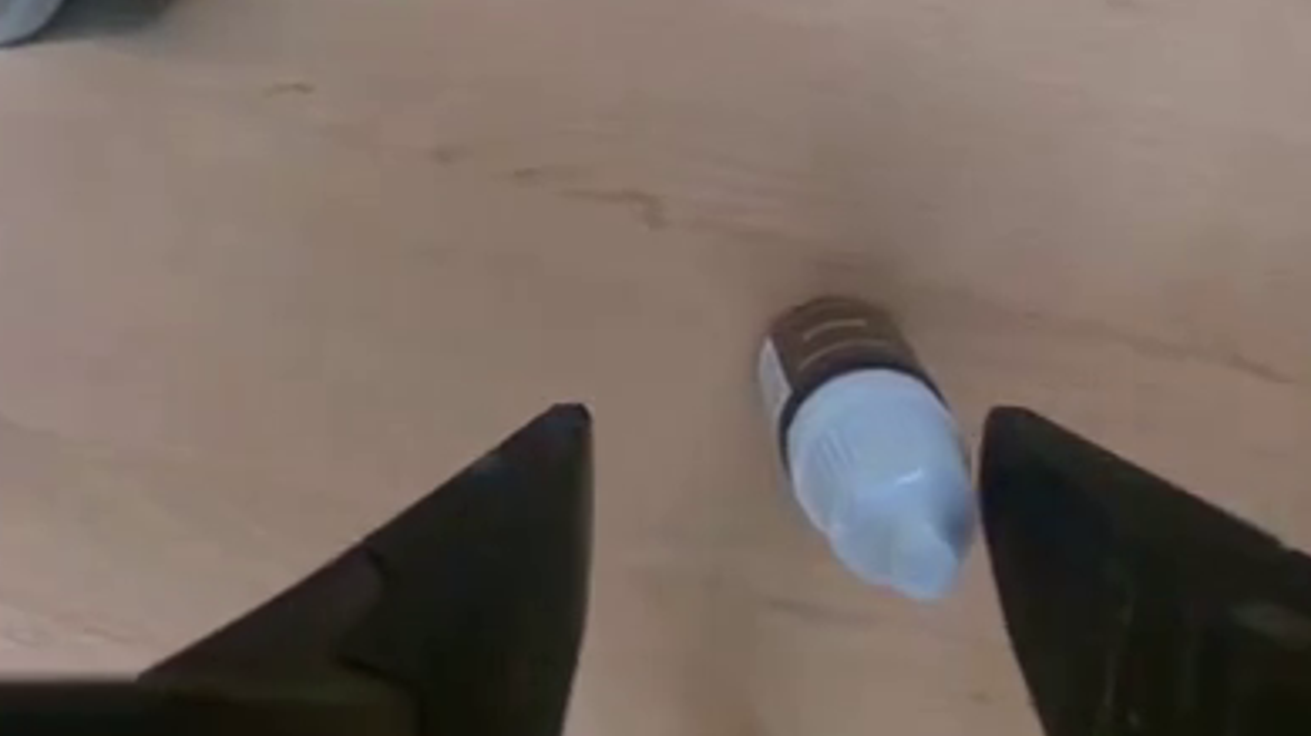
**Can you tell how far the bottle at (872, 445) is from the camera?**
9.7 centimeters.

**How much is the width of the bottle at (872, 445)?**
1.6 centimeters or so.

